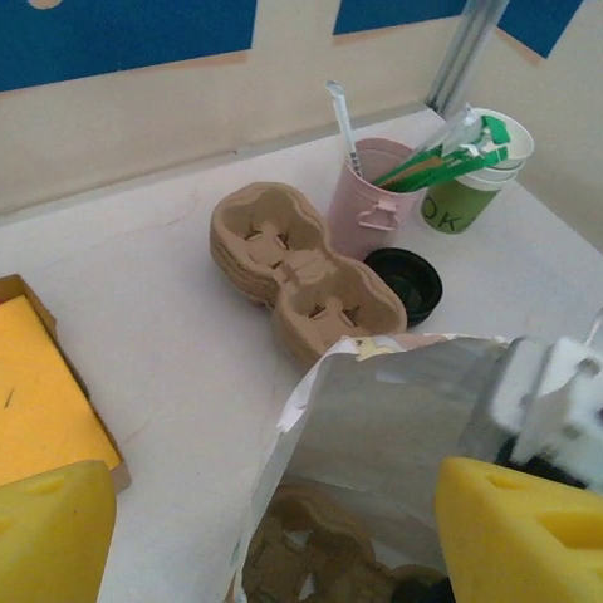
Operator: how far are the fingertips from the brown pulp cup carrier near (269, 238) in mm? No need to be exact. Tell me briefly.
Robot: 442 mm.
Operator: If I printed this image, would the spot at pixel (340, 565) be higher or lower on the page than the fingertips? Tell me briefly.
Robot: The spot at pixel (340, 565) is lower in the image.
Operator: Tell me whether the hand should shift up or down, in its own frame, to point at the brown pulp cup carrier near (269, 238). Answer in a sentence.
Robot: The gripper should go down.
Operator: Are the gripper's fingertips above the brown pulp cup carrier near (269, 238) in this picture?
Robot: No.
